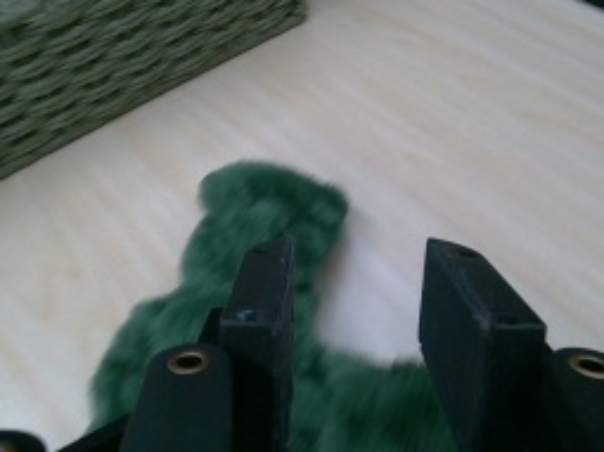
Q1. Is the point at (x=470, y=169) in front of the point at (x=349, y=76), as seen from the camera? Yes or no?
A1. Yes.

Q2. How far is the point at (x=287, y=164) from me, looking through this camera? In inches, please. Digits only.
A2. 10.7

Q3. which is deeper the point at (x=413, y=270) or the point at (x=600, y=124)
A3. point at (x=600, y=124)

